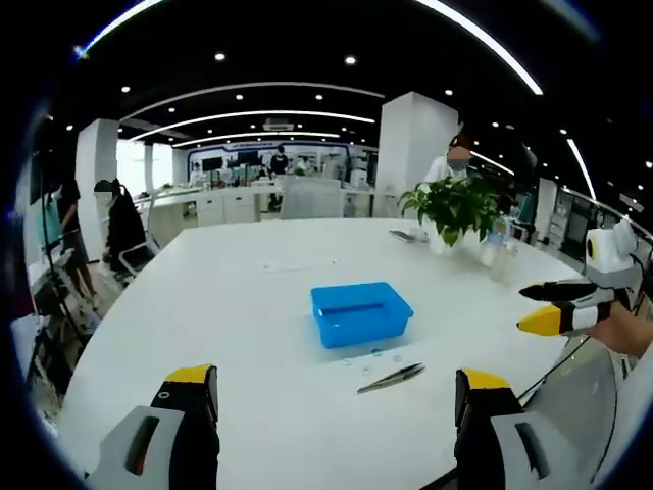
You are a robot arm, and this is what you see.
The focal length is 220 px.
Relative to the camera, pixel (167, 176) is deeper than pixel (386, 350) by 335.8 centimetres.
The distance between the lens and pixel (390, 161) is 300.4 centimetres.
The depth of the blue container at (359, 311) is 42.5 centimetres.
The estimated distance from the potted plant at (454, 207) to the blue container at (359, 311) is 46.5 centimetres.
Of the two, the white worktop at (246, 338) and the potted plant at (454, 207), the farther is the potted plant.
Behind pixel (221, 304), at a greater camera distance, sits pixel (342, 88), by 220.6 centimetres.
